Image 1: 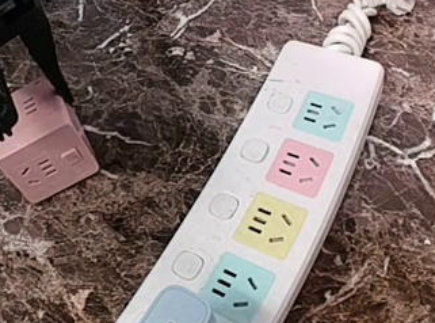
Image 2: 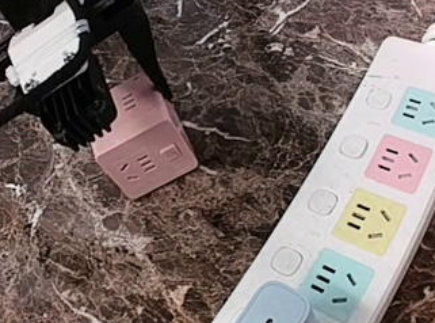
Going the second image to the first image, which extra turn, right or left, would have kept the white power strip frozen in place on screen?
left

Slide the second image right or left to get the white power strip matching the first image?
left

